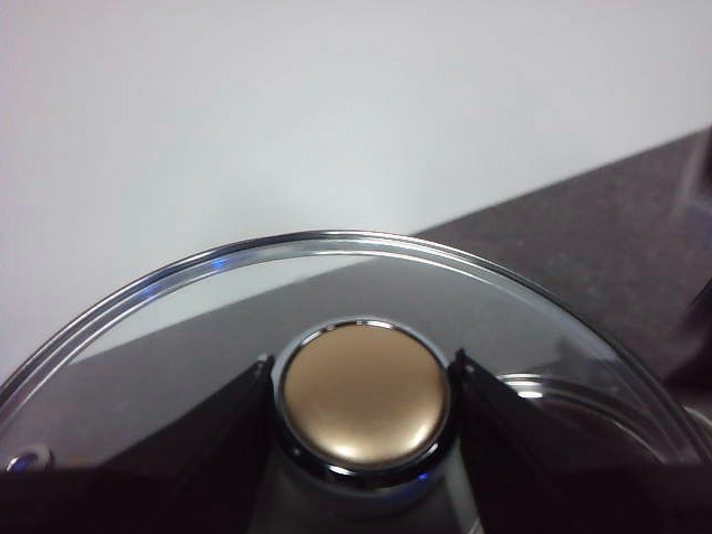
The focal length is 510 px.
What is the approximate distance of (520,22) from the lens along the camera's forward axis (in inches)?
29.91

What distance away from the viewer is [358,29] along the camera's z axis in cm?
69.4

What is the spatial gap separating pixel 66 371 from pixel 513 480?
18.7 centimetres

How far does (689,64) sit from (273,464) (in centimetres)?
106.5

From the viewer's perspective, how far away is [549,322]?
0.207m

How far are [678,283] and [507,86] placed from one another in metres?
0.387

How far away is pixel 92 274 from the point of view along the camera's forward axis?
750 mm

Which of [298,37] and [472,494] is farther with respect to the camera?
[298,37]

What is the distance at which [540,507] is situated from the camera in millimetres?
78

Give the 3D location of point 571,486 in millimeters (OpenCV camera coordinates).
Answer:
(31, 31, 72)

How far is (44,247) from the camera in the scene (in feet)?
2.316

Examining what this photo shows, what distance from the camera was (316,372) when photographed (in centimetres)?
11.4

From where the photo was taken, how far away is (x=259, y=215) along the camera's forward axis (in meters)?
0.791

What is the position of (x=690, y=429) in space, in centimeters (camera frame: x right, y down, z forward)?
(11.0, 5.3, 16.6)

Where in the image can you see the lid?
(334, 302)

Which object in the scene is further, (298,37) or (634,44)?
(634,44)

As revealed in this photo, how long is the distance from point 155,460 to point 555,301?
174mm

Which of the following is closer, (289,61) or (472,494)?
(472,494)
